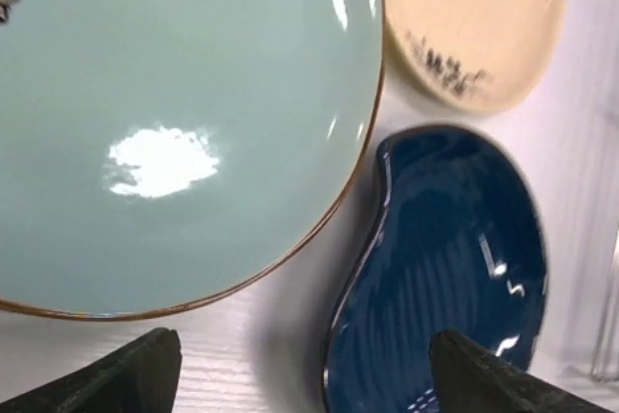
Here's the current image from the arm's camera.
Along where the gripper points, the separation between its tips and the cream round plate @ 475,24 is 194 millimetres.
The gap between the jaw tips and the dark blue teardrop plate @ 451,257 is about 128 millimetres.
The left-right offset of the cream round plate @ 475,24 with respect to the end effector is 85 millimetres to the right.
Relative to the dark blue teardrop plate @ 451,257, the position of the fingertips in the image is lower.
